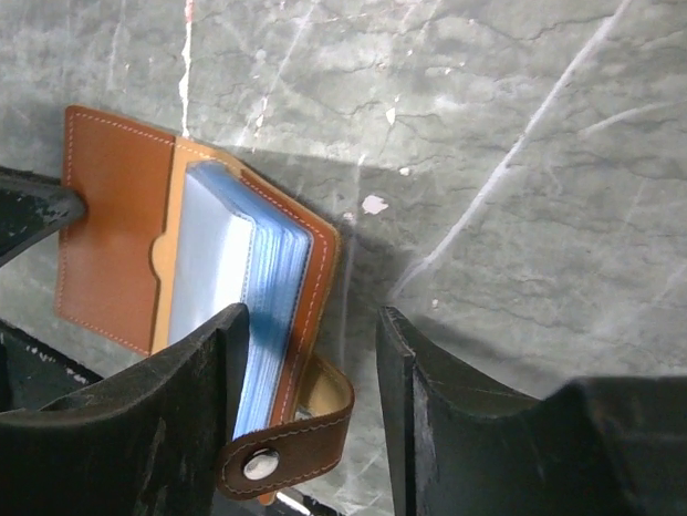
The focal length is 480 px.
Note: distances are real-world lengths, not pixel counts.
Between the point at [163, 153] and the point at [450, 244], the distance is 0.119 metres.
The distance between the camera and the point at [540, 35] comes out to 0.127 metres.
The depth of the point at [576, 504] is 0.037 metres.
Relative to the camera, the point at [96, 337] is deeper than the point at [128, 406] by 0.177 metres.
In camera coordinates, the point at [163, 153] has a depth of 0.190 metres.
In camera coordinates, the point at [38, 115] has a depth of 0.224 metres.
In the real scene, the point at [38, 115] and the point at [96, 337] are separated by 0.114 metres, point to point.
